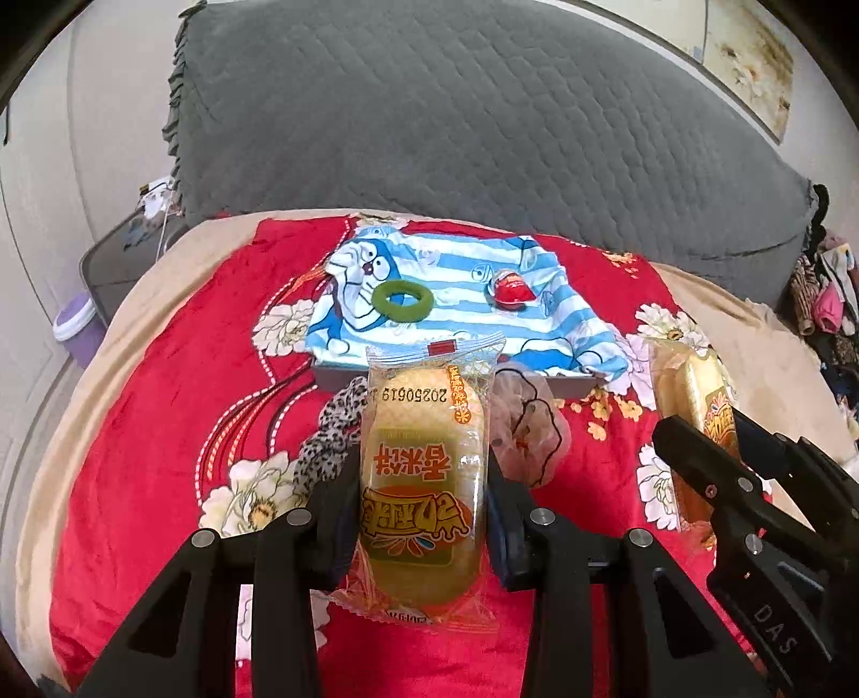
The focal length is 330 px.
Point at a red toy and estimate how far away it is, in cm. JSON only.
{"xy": [510, 291], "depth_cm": 40.9}
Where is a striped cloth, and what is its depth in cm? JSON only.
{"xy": [456, 300], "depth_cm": 43.8}
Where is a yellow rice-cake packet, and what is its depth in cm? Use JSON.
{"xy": [422, 478], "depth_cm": 9.4}
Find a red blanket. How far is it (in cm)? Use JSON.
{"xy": [161, 408], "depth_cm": 27.2}
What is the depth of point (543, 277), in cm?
44.5
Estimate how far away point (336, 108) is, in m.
0.496
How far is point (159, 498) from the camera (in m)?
0.210
